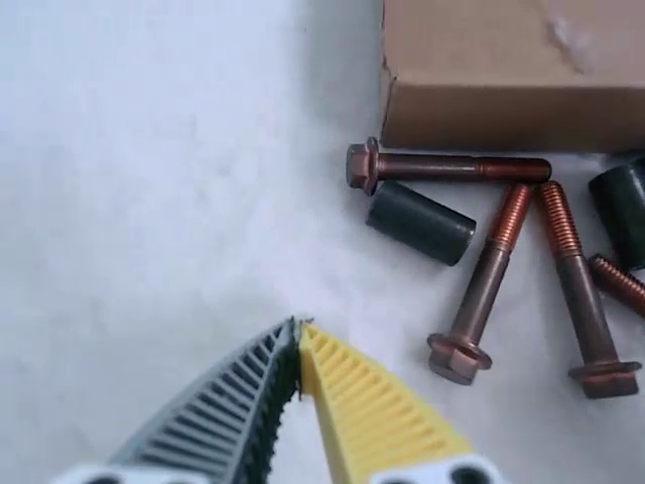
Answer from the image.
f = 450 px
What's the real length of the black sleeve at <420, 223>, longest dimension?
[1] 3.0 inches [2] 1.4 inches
[2]
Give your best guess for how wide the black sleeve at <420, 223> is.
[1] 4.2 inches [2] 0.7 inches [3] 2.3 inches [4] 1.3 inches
[2]
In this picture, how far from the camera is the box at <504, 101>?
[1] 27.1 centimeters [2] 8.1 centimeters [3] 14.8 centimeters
[3]
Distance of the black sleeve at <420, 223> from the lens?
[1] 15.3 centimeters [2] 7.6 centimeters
[1]
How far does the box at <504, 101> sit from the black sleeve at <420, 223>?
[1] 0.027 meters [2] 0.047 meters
[2]
